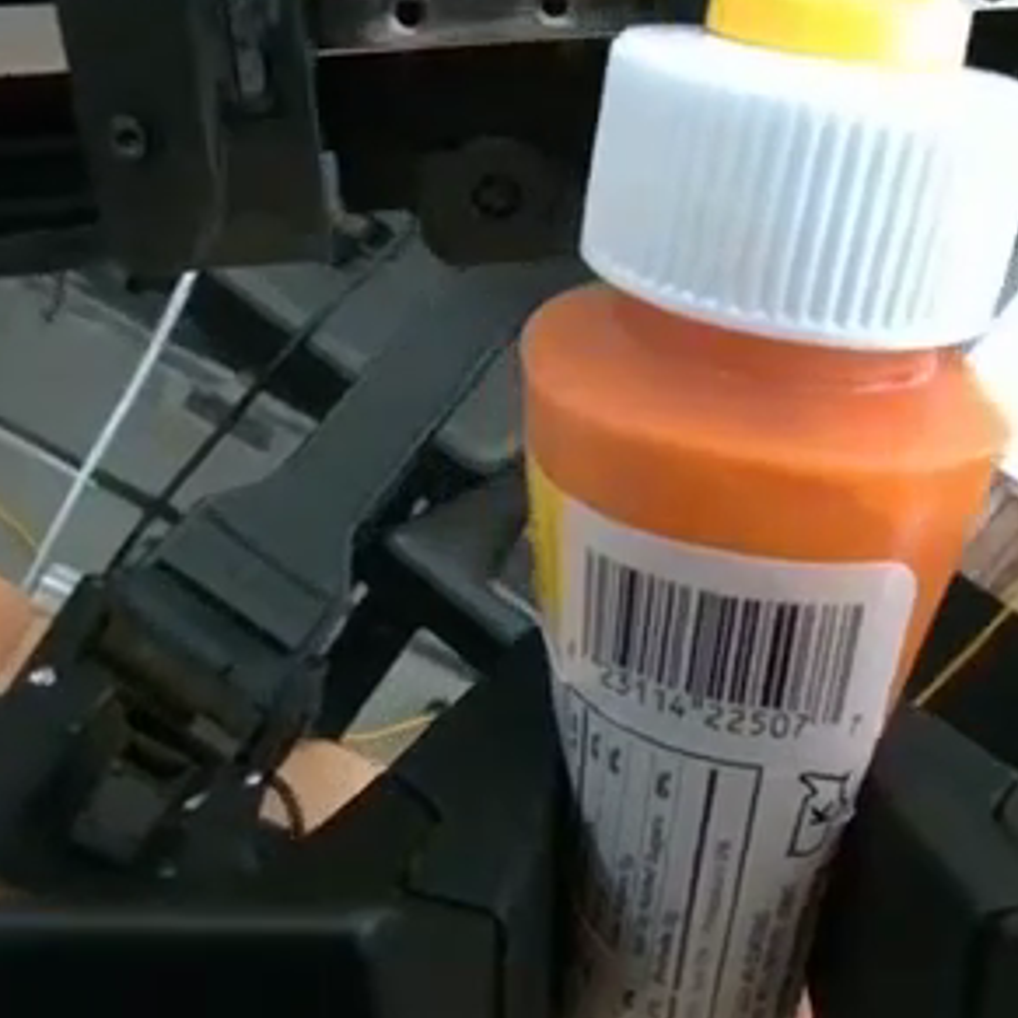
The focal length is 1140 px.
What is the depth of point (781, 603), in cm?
7.0
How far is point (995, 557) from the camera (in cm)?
340.6
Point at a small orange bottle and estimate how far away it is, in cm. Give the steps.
Position in the image: (764, 421)
Edge pixels: (530, 441), (981, 500)
Size in the image = √((981 − 530)² + (500 − 441)²) = 455 px
Real size ≈ 2.9 cm
Depth = focal length × real size ÷ size in the image = 1140 × 2.9 ÷ 455 = 7.3 cm
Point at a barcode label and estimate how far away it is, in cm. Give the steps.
Position in the image: (757, 652)
Edge pixels: (578, 611), (856, 666)
Size in the image = √((856 − 578)² + (666 − 611)²) = 283 px
Real size ≈ 1.8 cm
Depth = focal length × real size ÷ size in the image = 1140 × 1.8 ÷ 283 = 7.3 cm
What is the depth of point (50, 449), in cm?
220.5
